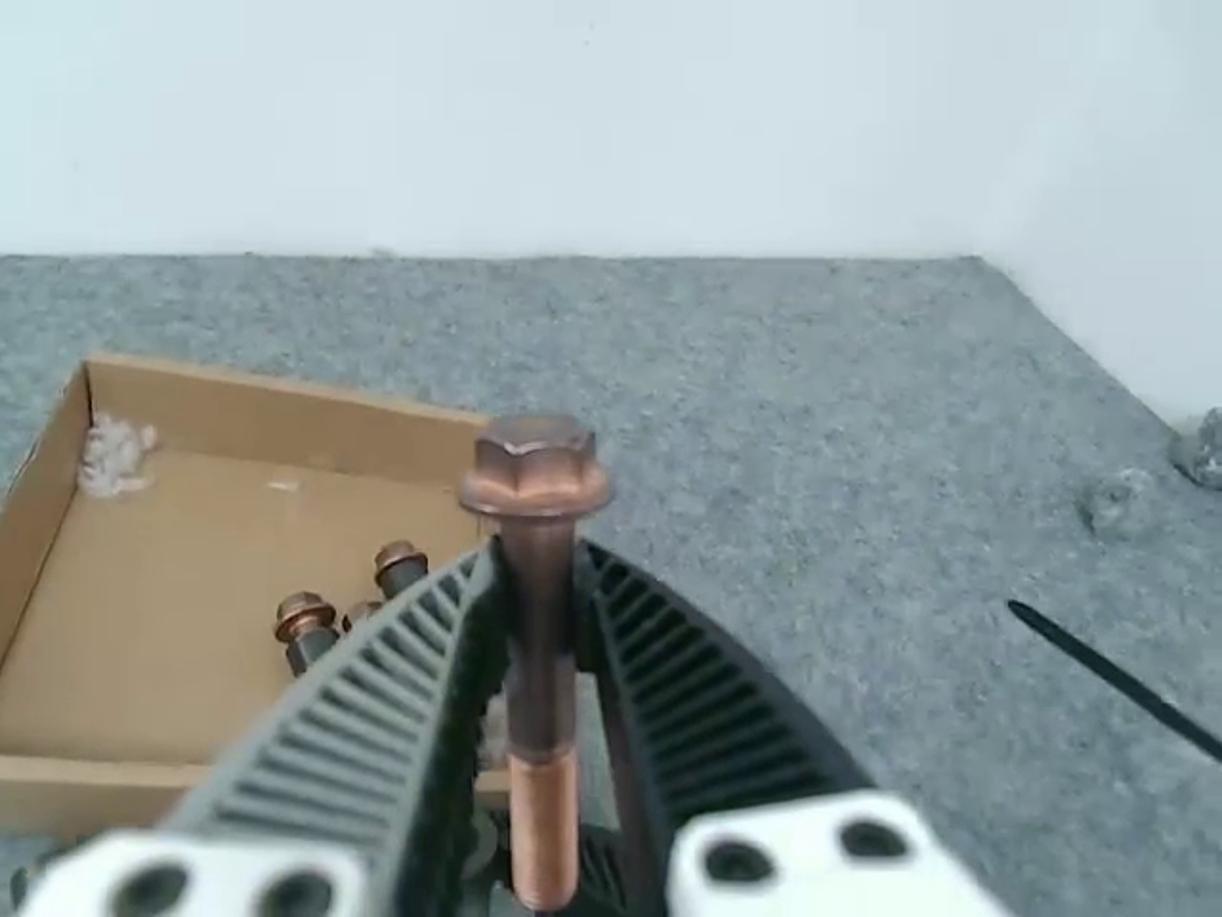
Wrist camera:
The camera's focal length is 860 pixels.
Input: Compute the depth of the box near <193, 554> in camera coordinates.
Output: Depth: 309 millimeters.
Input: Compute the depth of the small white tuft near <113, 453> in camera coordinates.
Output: Depth: 313 millimeters.
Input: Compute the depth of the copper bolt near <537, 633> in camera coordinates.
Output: Depth: 117 millimeters.
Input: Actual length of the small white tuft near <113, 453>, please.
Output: That's around 29 millimeters.
